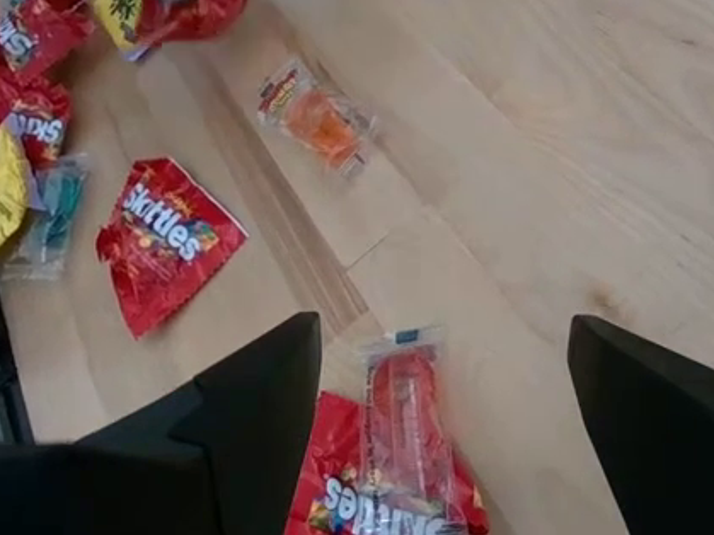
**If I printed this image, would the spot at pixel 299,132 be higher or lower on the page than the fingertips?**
higher

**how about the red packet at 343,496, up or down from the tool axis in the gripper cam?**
down

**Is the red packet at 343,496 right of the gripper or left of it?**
left

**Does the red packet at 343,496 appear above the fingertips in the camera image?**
no

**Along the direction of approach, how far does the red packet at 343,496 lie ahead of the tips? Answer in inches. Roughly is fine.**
2

